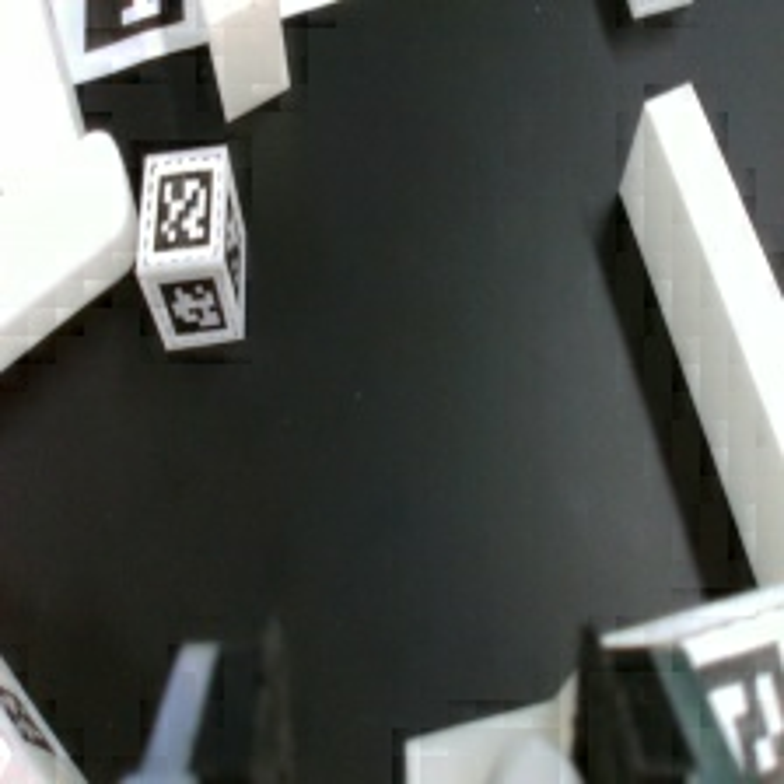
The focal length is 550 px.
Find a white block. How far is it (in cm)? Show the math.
Location: (190, 232)
Opposite edges: (141, 248), (243, 248)
Size in the image = 243 - 141 = 102 px
True size: about 3.6 cm
Depth = focal length * true size / size in the image = 550 * 3.6 / 102 = 19.4 cm
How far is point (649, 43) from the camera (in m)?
0.263
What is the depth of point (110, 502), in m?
0.202
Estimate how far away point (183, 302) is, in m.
0.206
